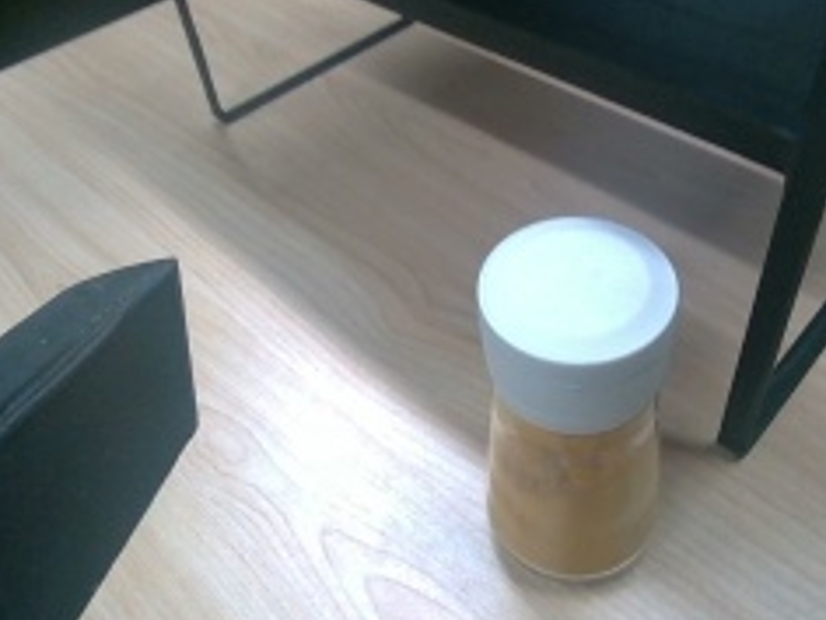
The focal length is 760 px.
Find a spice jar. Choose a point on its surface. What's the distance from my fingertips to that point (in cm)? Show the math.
Where the fingertips would meet: at (541, 293), depth ≈ 11.2 cm
Spice jar: at (579, 281), depth ≈ 23.9 cm
Ahead = object depth - fingertip depth = 23.9 - 11.2 = 12.7 cm
Right of the fingertips ≈ 2.2 cm
Down from the fingertips ≈ 0.6 cm
Distance = sqrt(ahead^2 + right^2 + down^2) = sqrt(12.7^2 + 2.2^2 + 0.6^2) = 12.9 cm
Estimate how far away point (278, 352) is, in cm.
41.9
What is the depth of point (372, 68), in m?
0.631
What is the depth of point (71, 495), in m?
0.070
